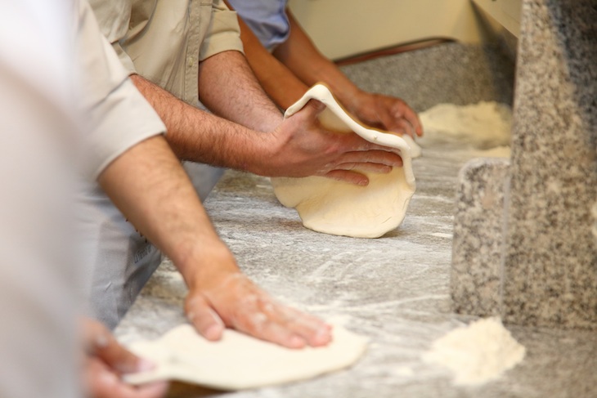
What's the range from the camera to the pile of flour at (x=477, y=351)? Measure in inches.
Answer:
55.8 inches
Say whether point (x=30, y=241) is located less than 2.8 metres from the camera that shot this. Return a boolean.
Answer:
true
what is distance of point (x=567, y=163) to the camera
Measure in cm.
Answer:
145.5 centimetres
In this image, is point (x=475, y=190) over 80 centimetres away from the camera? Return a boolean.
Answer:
true
